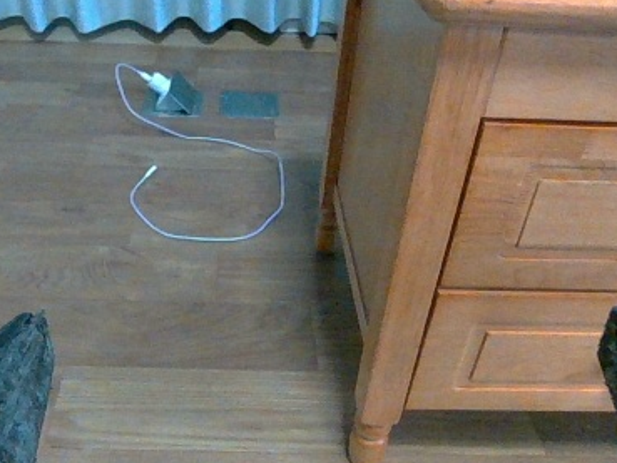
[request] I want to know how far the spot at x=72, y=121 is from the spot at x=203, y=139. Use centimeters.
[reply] 27.0 centimeters
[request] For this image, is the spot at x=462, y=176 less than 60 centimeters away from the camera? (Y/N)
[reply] Y
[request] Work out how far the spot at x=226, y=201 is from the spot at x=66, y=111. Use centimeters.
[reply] 45.9 centimeters
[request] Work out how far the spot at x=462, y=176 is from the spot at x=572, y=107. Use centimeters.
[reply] 8.2 centimeters
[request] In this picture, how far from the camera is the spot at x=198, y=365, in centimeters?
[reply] 80.9 centimeters
